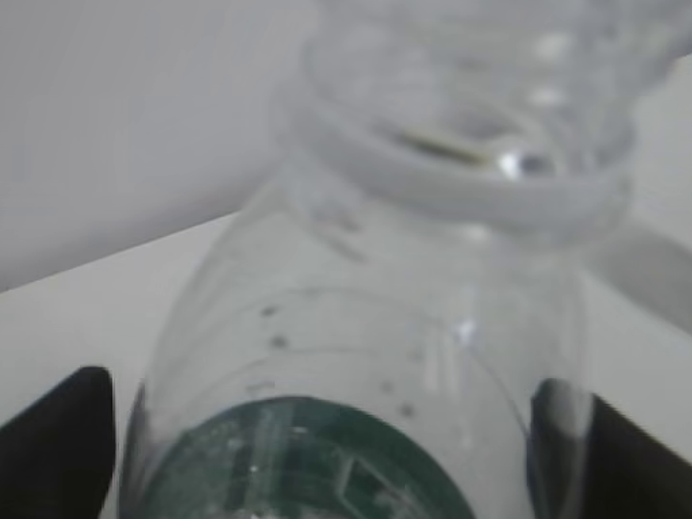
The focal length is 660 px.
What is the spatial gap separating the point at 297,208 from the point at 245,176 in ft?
0.108

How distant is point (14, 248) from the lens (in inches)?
10.44

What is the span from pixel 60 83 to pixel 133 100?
0.106 ft

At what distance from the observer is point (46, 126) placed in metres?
0.245

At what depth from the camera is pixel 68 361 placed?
230 mm

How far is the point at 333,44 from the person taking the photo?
1.078ft

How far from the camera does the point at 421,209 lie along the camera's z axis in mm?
349

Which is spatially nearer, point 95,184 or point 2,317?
point 2,317

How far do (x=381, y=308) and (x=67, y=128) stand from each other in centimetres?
14.4

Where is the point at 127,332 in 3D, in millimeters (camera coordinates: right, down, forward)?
(-81, 27, 245)

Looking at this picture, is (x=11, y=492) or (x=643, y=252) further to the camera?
(x=643, y=252)

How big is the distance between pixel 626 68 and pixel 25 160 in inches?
20.05

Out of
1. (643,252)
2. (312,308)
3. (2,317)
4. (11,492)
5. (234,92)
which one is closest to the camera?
(11,492)

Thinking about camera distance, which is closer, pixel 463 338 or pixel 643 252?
pixel 463 338

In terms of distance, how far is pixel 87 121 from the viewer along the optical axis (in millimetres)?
255

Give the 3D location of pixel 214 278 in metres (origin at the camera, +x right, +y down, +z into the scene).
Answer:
(-0.055, 0.008, 0.279)

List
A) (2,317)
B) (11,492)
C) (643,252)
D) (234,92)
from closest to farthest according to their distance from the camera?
(11,492) < (2,317) < (234,92) < (643,252)

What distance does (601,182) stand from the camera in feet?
1.342

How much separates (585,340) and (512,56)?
0.236 metres

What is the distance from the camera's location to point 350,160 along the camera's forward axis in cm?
35.8

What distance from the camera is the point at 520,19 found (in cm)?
44.0

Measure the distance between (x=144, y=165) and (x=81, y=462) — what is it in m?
0.204

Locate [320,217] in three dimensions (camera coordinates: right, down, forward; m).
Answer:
(-0.013, -0.021, 0.328)
